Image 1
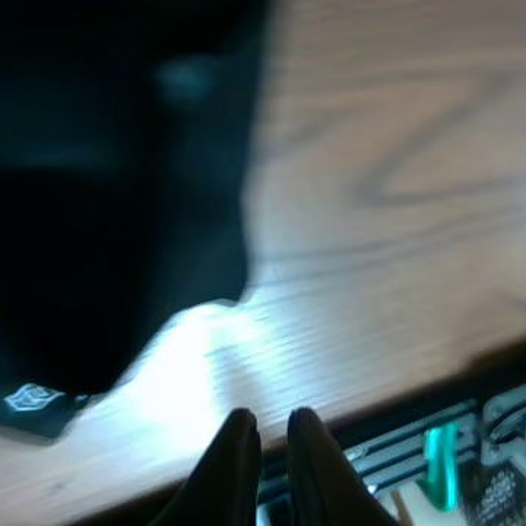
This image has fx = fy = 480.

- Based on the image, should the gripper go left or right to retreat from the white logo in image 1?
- right
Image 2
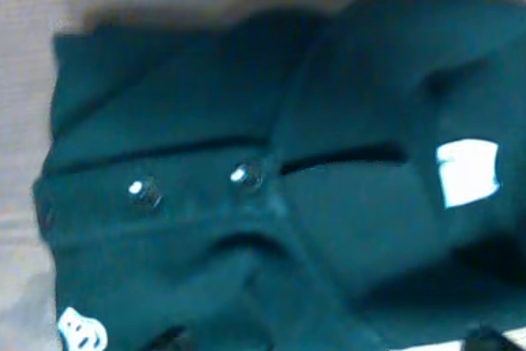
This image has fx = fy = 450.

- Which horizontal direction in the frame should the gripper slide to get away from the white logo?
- right
